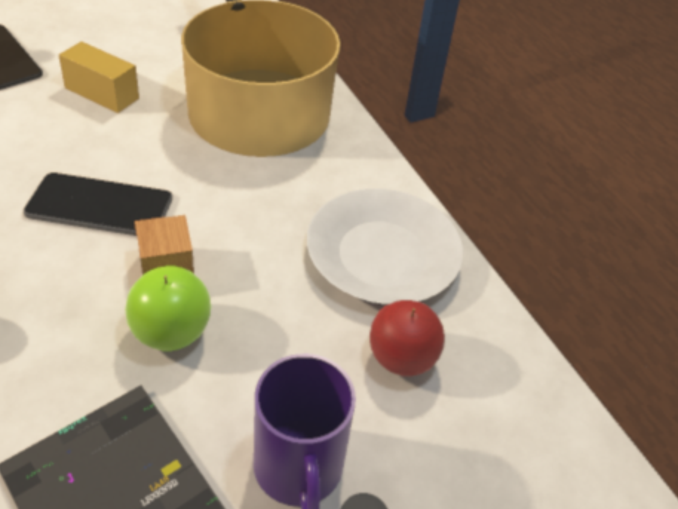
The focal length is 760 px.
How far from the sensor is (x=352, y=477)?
0.687m

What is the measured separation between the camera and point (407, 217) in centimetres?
89.8

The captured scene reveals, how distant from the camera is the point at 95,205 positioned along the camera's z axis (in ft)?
2.854

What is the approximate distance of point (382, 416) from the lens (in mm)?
730

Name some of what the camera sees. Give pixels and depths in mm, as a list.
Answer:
- mug (301, 413): 704 mm
- phone (95, 202): 873 mm

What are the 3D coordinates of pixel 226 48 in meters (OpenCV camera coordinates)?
(-0.158, -0.289, 1.042)

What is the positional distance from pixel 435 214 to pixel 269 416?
33.1cm

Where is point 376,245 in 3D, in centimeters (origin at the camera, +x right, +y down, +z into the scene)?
(4.3, -1.1, 87.1)

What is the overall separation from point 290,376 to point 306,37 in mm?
549

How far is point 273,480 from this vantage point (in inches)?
25.29

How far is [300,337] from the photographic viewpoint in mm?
782

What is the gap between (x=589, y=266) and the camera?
1.820 metres

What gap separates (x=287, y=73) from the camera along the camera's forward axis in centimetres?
108.5
